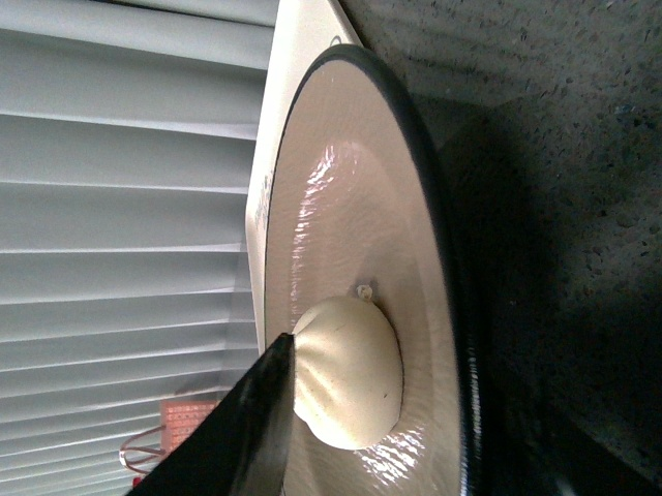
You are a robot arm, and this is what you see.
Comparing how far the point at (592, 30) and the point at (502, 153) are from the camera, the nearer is the point at (592, 30).
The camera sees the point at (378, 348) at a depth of 14.2 centimeters.
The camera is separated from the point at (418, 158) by 8.7 centimeters.
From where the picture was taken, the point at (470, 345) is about 7.5 centimeters away.
